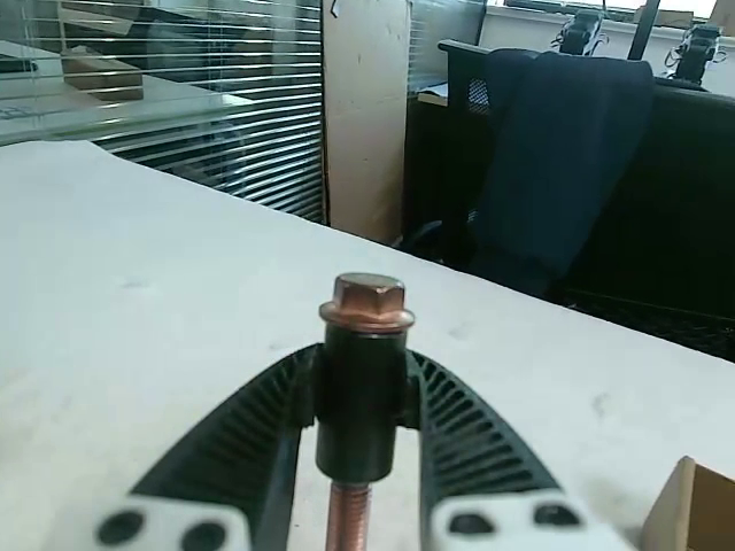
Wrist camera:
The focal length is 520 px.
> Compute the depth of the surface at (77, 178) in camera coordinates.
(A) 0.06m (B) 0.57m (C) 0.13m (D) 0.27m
(B)
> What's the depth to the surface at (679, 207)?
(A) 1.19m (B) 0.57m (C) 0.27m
(B)
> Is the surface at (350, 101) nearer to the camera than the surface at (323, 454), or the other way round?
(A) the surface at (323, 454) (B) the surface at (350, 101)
(A)
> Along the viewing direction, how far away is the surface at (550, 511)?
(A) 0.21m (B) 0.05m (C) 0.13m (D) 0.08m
(D)
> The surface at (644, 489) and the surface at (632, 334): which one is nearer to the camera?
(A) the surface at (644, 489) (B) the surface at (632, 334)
(A)
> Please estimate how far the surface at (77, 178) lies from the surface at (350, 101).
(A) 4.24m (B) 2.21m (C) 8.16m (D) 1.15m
(D)
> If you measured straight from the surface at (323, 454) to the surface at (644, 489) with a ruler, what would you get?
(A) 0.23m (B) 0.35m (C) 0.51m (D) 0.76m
(A)
